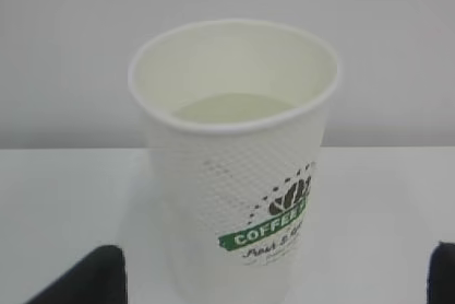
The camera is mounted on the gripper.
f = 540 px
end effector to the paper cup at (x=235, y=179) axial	7 cm
